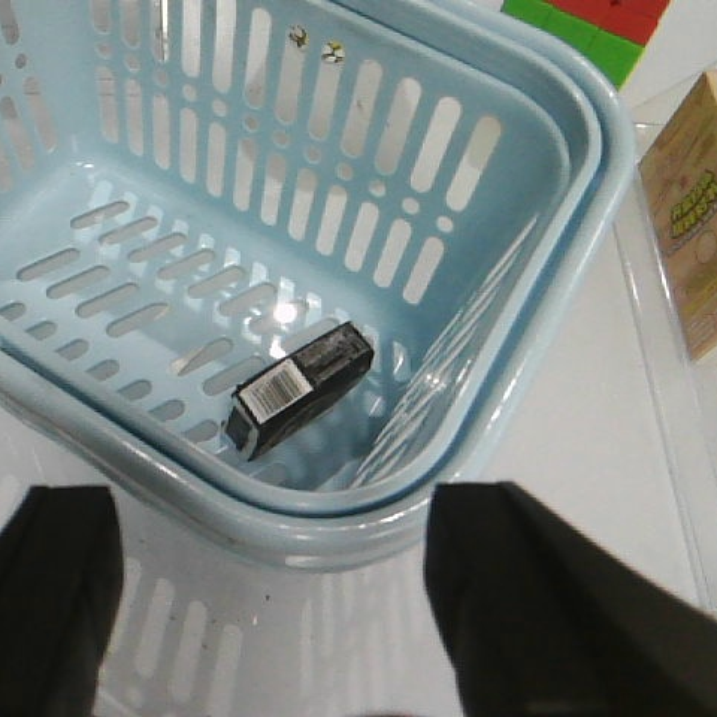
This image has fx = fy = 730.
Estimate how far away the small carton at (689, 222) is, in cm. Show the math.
Actual size ≈ 15.6 cm
Endpoints: (689, 93), (689, 350)
Size in pixels = 350 - 93 = 257 px
Distance from the camera = focal length * actual size / size in pixels = 730 * 15.6 / 257 = 44.3 cm
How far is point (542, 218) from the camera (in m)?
0.26
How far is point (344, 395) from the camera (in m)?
0.38
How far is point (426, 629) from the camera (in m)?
0.35
